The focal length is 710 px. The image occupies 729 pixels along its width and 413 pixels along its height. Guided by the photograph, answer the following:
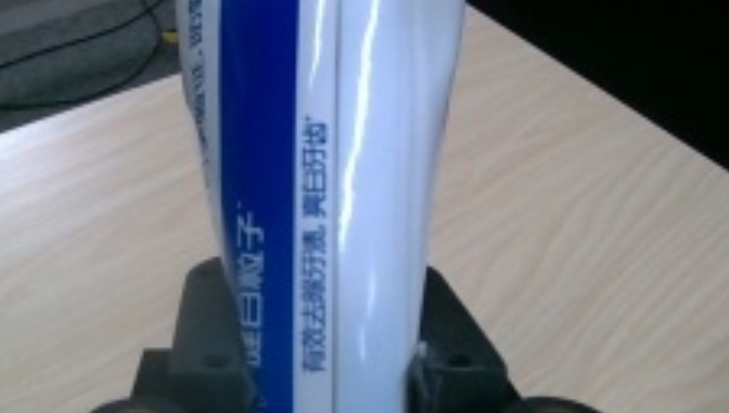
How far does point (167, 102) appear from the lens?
443 mm

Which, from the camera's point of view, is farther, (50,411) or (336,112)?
(50,411)

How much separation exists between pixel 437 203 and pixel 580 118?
16.4 centimetres

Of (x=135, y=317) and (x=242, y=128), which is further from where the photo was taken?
(x=135, y=317)

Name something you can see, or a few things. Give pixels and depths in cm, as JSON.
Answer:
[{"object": "tube", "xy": [314, 203], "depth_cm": 7.7}]

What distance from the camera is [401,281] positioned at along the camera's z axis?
8.2 cm

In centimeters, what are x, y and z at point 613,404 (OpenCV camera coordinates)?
(12.1, 9.9, 36.8)

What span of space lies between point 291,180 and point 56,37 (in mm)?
1657

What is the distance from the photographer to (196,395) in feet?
0.24

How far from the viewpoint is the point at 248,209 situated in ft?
0.26

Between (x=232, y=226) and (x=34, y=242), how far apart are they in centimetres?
30.2

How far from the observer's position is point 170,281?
0.35 metres

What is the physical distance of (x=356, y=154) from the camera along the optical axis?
3.08 inches

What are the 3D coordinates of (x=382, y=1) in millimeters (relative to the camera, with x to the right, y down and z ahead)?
(1, -21, 78)

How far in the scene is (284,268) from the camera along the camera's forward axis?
0.255 ft

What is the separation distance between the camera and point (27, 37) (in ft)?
4.97

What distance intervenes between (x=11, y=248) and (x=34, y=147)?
78 mm
